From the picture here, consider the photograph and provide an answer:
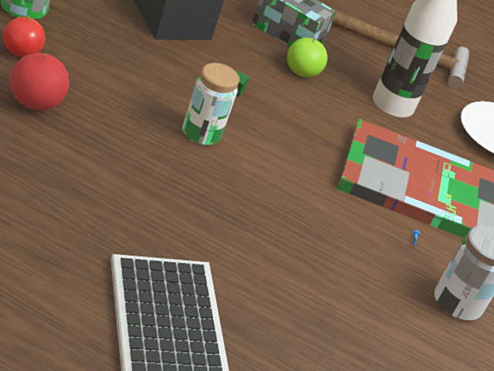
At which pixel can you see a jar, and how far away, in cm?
[211,103], 164.3 cm

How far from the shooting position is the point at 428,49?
182.0 cm

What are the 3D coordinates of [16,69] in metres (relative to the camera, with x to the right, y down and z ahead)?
(-0.329, -0.165, 1.610)

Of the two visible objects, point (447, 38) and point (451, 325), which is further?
point (447, 38)

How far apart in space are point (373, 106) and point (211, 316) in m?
0.635

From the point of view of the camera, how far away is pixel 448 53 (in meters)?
2.118

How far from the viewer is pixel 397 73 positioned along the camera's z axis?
1.863 metres

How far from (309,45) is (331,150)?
8.11 inches

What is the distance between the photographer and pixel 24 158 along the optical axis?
156.4 centimetres

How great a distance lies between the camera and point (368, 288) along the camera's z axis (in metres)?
1.562

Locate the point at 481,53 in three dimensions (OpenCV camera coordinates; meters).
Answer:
(0.447, -0.251, 2.153)

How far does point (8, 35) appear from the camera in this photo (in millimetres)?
1704

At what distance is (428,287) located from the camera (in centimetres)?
159.9

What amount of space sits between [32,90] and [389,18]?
0.820 m

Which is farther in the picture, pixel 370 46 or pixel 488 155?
pixel 370 46

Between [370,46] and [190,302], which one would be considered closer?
[190,302]

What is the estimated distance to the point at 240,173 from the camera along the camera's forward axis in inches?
65.88

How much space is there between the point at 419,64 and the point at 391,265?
39.2cm
